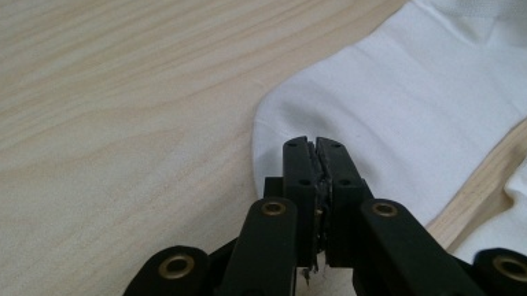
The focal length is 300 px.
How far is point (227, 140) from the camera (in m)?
0.122
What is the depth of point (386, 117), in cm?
13.7
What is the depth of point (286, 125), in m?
0.112
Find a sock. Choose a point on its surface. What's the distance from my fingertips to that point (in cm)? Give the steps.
Where the fingertips would meet: at (312, 167), depth ≈ 11.4 cm
Sock: at (419, 96), depth ≈ 14.5 cm
Ahead = object depth - fingertip depth = 14.5 - 11.4 = 3.1 cm
Right of the fingertips ≈ 5.5 cm
Down from the fingertips ≈ -3.3 cm
Straight-line distance = √(ahead² + right² + down²) = √(3.1² + 5.5² + (-3.3)²) = 7.1 cm
